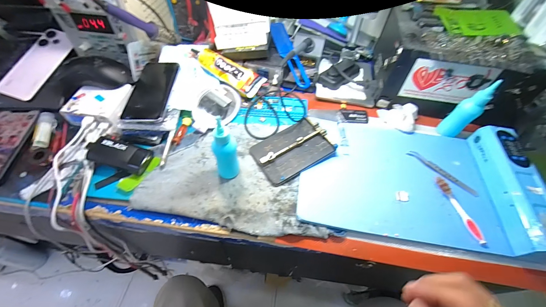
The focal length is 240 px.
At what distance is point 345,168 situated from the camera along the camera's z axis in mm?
402

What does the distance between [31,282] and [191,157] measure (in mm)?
1188

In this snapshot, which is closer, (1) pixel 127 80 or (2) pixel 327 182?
(2) pixel 327 182

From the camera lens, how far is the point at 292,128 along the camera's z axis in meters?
0.444

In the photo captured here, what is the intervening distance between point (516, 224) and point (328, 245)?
0.260 metres

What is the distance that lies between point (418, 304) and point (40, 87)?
2.272ft

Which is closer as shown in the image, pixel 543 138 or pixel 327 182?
pixel 327 182

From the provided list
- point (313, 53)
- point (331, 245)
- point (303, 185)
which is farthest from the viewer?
point (313, 53)

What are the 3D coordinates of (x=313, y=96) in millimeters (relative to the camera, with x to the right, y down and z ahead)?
(87, -121, 508)

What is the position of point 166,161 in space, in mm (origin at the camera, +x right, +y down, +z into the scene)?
(-178, 14, 399)

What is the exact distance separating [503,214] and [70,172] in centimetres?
67.0

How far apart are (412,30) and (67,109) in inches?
24.85

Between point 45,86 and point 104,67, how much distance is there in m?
0.142

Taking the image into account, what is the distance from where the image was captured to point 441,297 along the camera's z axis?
0.621 ft

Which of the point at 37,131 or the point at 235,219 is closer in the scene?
the point at 235,219

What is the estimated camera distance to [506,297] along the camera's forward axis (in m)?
1.071

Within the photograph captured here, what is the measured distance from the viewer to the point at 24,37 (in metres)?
0.550

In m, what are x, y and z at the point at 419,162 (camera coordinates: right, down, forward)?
(0.247, 0.015, 0.403)

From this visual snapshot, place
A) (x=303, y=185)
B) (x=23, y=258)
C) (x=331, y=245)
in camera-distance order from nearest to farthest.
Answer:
(x=331, y=245)
(x=303, y=185)
(x=23, y=258)

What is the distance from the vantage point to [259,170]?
39.8cm

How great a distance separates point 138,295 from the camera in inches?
38.93

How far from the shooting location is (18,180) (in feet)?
1.254

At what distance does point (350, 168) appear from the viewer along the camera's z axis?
15.80 inches
